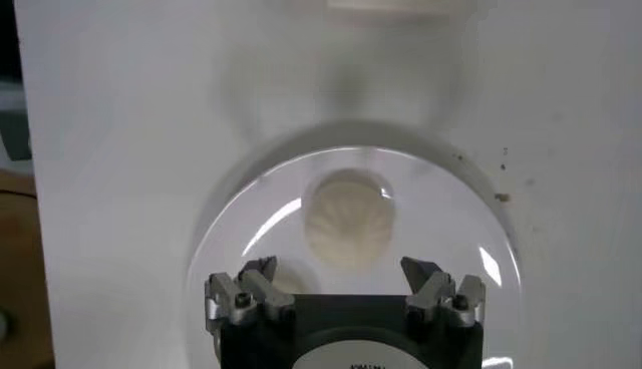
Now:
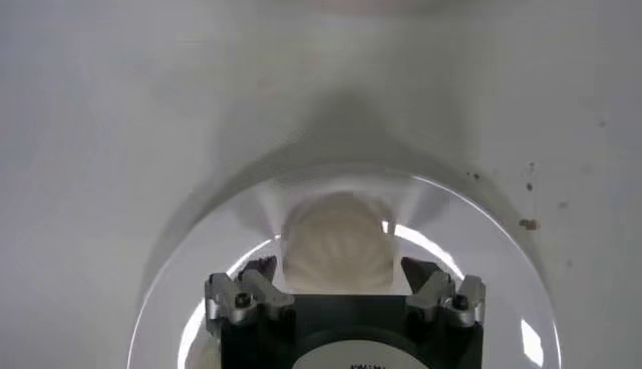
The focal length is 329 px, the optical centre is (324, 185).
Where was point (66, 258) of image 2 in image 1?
[129, 220]
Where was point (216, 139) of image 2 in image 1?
[249, 126]
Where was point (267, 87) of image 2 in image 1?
[290, 84]
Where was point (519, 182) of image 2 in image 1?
[494, 163]
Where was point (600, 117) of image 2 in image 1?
[563, 110]
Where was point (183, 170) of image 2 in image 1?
[222, 151]
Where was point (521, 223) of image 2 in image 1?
[496, 196]
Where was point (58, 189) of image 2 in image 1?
[123, 165]
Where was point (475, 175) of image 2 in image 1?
[460, 157]
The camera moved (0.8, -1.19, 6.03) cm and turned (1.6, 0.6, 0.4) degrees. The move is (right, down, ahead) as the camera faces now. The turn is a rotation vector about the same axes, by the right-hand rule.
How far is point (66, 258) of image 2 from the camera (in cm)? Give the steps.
Same point in image 1: (129, 220)
Lens distortion: small
Without the rotation = (129, 220) rotated by (-1.6, -0.6, -0.4) degrees = (124, 231)
Parallax in x = 124 − 66 = 58 px
Pixels from centre = 124 − 324 = -200 px
Depth = (focal length × move right − pixels from centre × move ahead) ÷ parallax = (329 × 0.8 − (-200) × 6.03) ÷ 58 = (263.2 − (-1206)) ÷ 58 = 1469.2 ÷ 58 = 25.3 cm
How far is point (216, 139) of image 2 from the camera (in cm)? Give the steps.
Same point in image 1: (249, 126)
Lens distortion: small
Without the rotation = (249, 126) rotated by (-1.6, -0.6, -0.4) degrees = (245, 136)
Parallax in x = 245 − 216 = 29 px
Pixels from centre = 245 − 324 = -79 px
Depth = (focal length × move right − pixels from centre × move ahead) ÷ parallax = (329 × 0.8 − (-79) × 6.03) ÷ 29 = (263.2 − (-476.37)) ÷ 29 = 739.57 ÷ 29 = 25.5 cm
